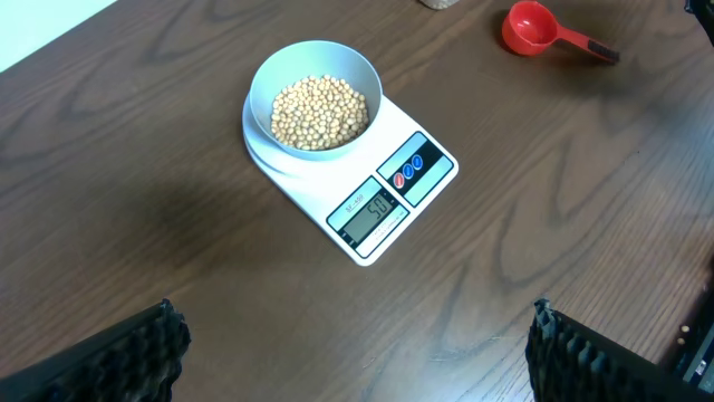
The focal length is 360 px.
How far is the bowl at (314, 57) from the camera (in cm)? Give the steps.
Physical size ≈ 12.0 cm
Opposite edges: (252, 86), (377, 112)
Size in pixels = √((377 − 252)² + (112 − 86)²) = 128 px
Depth = focal length × physical size / size in pixels = 360 × 12.0 / 128 = 33.8 cm
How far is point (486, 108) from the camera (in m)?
0.43
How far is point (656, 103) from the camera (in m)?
0.44
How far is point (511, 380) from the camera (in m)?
0.33
